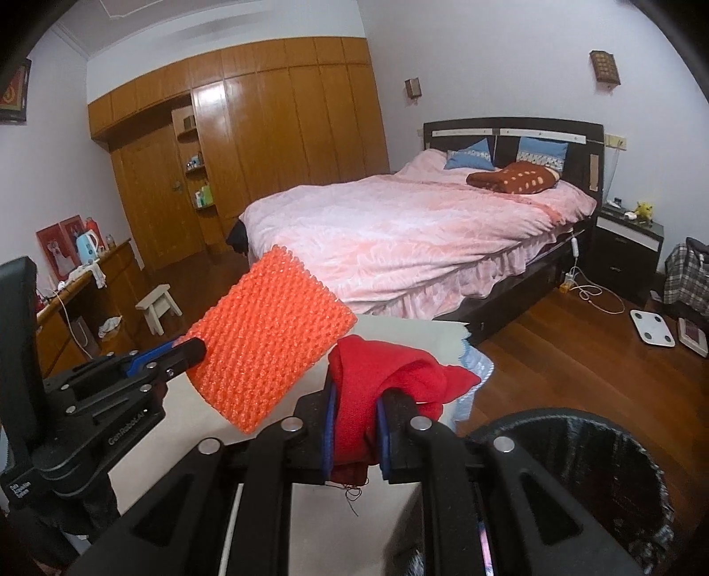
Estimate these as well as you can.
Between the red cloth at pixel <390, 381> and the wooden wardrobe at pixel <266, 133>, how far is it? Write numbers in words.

Three hundred thirty-two centimetres

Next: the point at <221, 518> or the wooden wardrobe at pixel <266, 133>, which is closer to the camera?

The point at <221, 518>

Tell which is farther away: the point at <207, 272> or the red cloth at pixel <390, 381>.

The point at <207, 272>

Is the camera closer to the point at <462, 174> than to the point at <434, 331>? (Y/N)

N

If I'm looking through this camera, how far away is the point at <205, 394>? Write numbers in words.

Seventeen centimetres

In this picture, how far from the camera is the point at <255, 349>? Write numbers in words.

Nineteen centimetres

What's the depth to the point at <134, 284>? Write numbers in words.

One hundred sixty-eight centimetres

